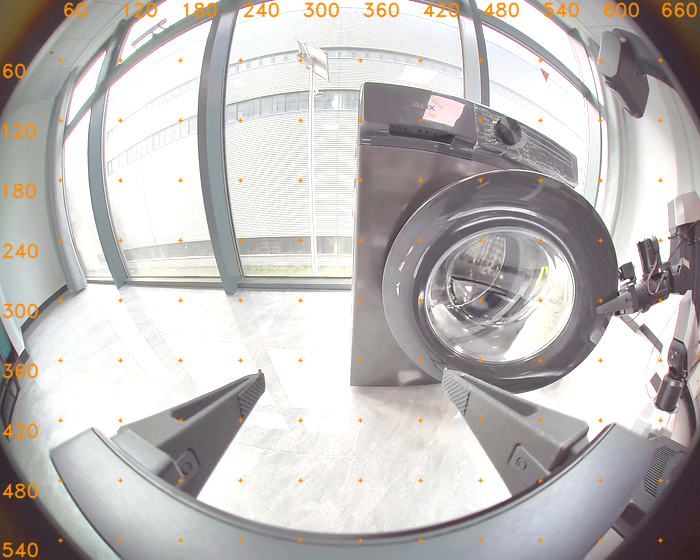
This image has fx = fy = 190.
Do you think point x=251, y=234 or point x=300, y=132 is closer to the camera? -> Point x=300, y=132
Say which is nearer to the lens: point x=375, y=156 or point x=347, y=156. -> Point x=375, y=156
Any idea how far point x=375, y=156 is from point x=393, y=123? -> Around 6.6 cm
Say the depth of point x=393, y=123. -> Around 25.8 cm
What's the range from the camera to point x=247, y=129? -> Around 82.1 cm
